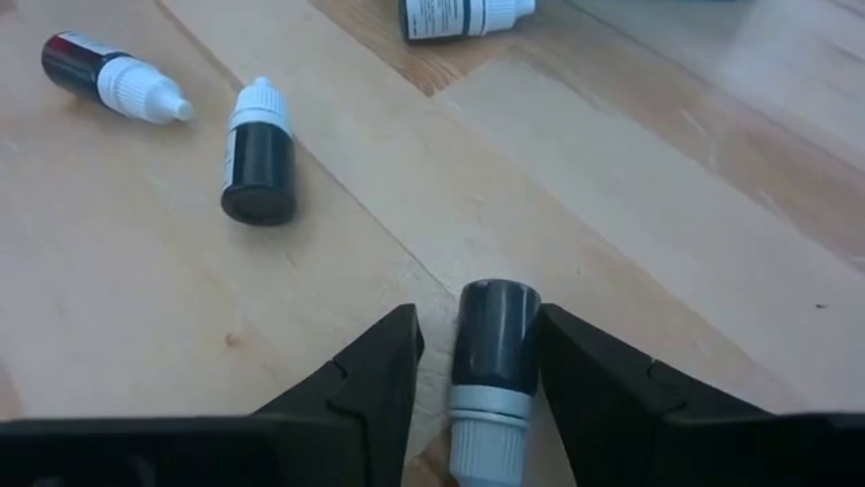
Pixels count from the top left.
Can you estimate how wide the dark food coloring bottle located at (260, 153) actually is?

1.7 cm

